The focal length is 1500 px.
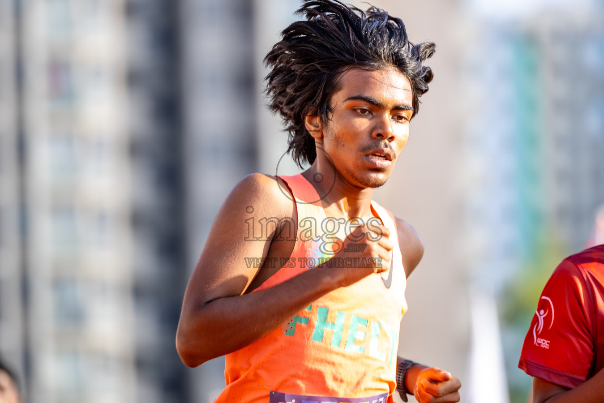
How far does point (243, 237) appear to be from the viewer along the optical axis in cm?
562

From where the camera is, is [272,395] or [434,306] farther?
[434,306]

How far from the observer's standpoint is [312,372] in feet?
18.6

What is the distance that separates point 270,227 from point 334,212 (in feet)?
1.75

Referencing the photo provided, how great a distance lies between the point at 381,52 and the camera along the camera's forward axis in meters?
6.27

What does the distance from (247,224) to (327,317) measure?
1.61 ft

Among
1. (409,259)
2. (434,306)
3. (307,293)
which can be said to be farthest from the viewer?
(434,306)

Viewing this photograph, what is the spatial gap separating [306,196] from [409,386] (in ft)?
3.45

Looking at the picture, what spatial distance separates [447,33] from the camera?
75.9m

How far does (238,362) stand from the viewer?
580 cm

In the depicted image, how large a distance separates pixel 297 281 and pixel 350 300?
0.54 meters

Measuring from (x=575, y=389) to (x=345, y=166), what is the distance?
1.28 meters

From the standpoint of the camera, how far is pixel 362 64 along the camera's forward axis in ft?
20.3

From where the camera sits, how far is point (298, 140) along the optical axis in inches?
273

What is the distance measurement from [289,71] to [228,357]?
4.47ft

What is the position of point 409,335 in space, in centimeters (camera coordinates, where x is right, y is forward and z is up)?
(485, 6766, -605)

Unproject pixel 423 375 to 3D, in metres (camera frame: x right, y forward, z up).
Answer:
(0.52, 6.42, -0.74)

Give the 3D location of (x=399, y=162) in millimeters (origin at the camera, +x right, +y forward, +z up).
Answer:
(4870, 74775, 1955)

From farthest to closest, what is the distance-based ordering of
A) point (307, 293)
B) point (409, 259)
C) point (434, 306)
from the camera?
1. point (434, 306)
2. point (409, 259)
3. point (307, 293)

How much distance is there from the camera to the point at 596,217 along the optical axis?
55.4 feet

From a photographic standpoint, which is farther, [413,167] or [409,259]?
[413,167]

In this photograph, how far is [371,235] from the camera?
5.58 metres

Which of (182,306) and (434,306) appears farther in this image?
(434,306)
